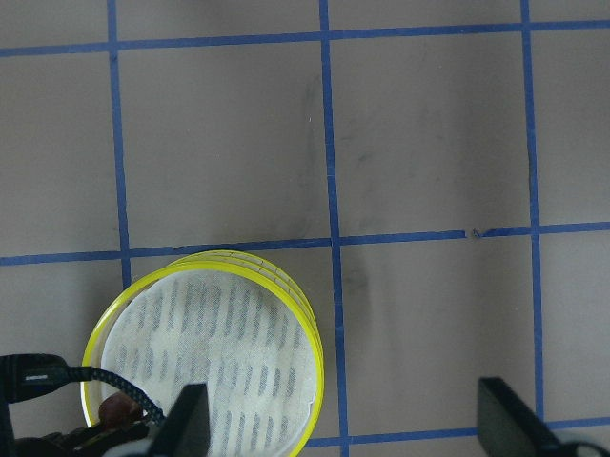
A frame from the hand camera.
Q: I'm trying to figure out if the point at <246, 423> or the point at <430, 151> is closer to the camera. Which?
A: The point at <246, 423>
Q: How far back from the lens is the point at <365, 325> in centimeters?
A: 52.0 cm
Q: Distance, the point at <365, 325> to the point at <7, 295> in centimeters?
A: 41.8 cm
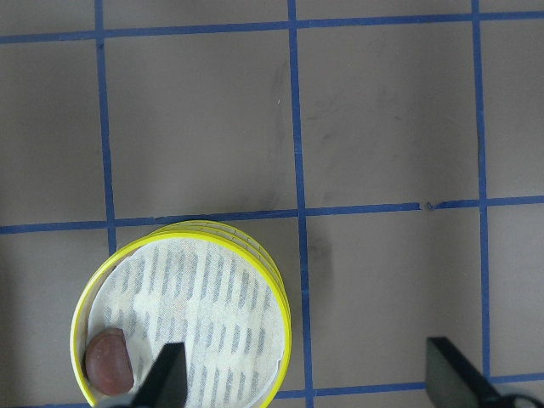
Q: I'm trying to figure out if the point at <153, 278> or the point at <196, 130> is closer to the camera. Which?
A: The point at <153, 278>
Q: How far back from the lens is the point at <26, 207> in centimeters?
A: 49.8 cm
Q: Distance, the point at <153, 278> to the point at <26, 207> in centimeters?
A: 21.5 cm
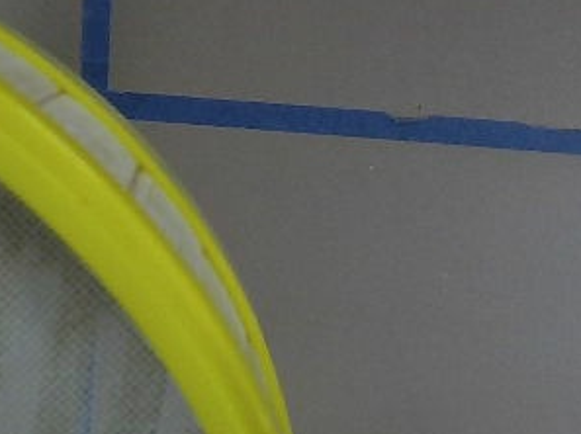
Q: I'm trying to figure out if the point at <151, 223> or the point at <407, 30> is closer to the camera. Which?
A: The point at <151, 223>
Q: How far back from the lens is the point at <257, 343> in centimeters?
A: 14.1 cm
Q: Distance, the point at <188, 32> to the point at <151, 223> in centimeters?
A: 22.4 cm
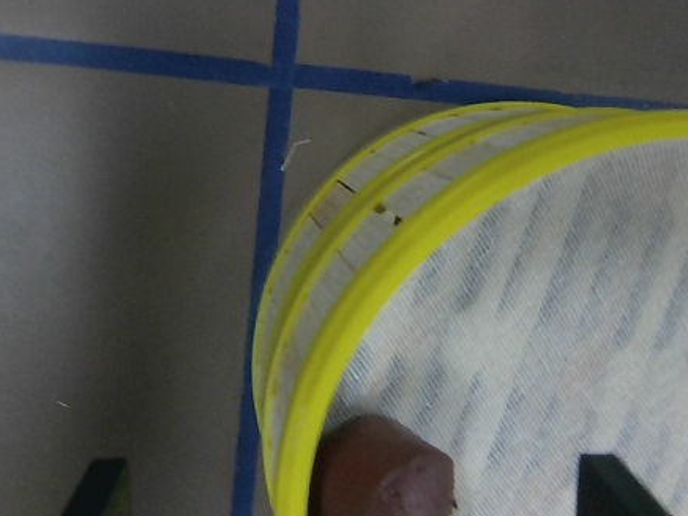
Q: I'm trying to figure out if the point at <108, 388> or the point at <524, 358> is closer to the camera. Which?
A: The point at <524, 358>
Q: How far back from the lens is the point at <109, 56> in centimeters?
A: 29.4 cm
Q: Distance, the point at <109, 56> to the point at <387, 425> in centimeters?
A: 18.5 cm
